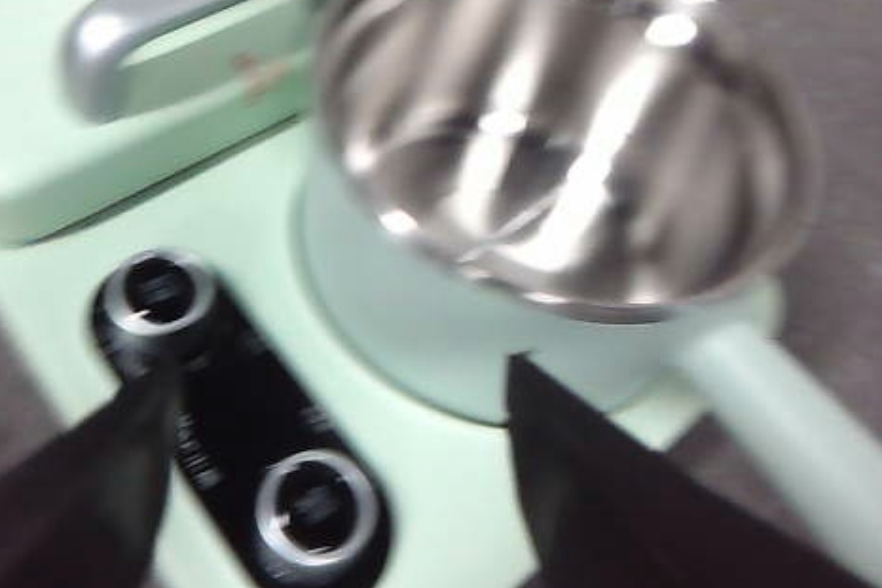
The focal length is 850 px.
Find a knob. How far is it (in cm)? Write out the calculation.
Pixel: (315, 501)
Opposite edges: (257, 516), (376, 516)
Size in pixels = 376 - 257 = 119 px
Physical size ≈ 3.5 cm
Depth = focal length · physical size / size in pixels = 850 · 3.5 / 119 = 25.0 cm
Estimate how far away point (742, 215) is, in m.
0.271
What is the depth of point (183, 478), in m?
0.267
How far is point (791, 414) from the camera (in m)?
0.237
